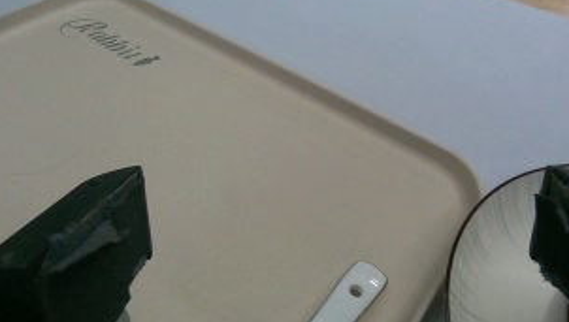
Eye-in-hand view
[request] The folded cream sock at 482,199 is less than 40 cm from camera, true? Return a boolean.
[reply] not in this picture
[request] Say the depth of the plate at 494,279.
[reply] 18 cm
